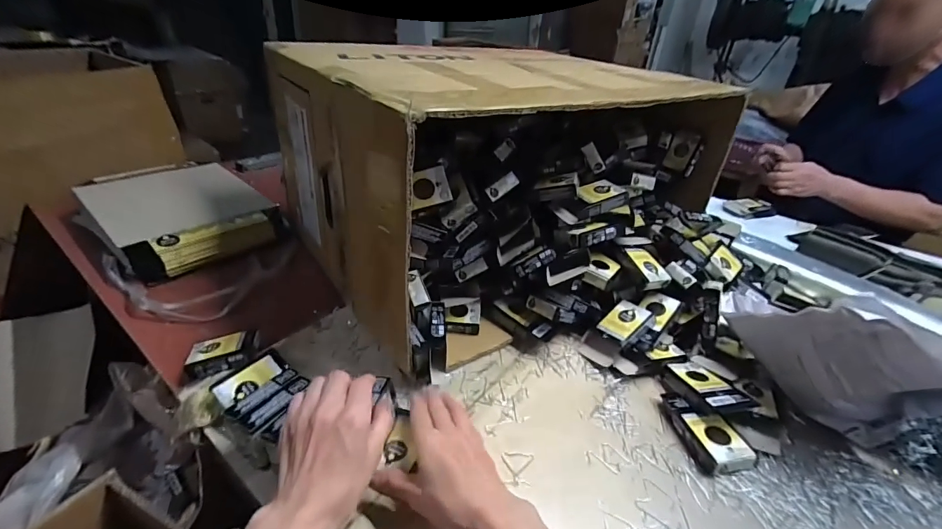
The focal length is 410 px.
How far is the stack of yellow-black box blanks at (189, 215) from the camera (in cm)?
73.7
